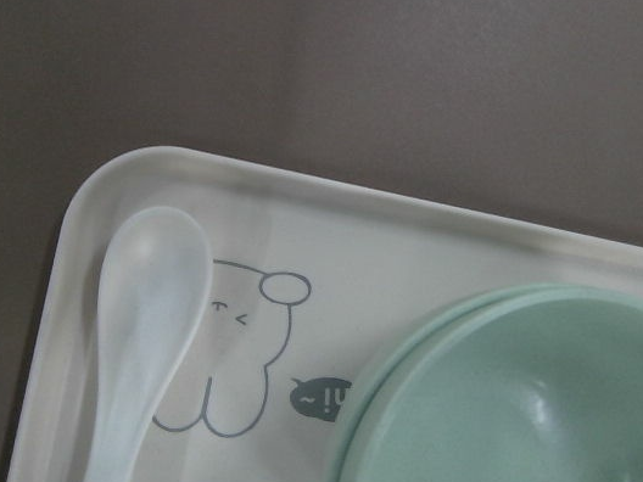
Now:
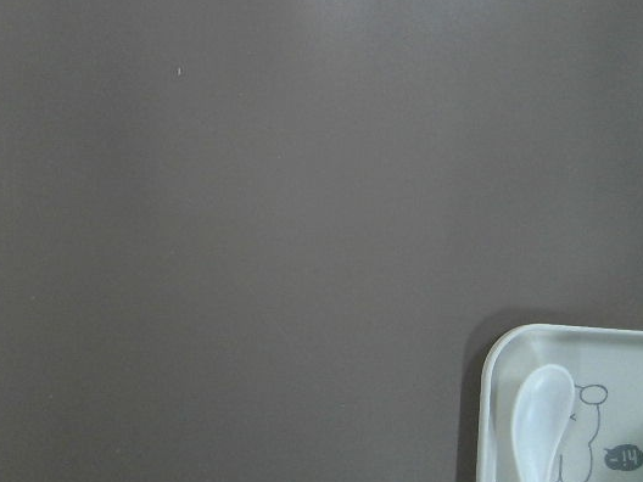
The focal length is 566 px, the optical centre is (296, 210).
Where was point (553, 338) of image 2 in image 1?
[226, 187]
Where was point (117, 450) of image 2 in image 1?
out of view
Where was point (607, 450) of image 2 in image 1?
[296, 383]
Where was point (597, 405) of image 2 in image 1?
[288, 307]
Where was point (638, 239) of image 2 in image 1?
[410, 55]
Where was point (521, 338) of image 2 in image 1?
[160, 174]
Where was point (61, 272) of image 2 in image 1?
out of view
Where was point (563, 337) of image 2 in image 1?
[243, 187]
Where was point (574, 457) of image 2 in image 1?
[234, 383]
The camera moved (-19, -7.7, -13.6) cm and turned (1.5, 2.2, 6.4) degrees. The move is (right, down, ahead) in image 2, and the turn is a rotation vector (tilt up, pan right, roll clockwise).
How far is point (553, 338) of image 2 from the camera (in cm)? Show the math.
In image 1: (226, 187)
Lens distortion: small
Corrected for the turn = (226, 187) rotated by (-1.5, -2.2, -6.4) degrees = (203, 211)
Disparity in x = 203 - 553 = -350 px
Pixels from centre = 203 - 296 = -93 px
Depth = (focal length * move right - pixels from centre * move ahead) / disparity = (566 * (-19) - (-93) * (-13.6)) / (-350) = (-10754 - 1264.8) / (-350) = -12018.8 / (-350) = 34.3 cm
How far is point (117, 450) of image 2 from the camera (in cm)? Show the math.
In image 1: out of view, so can't triangulate
Depth by eye ~ 29.2 cm
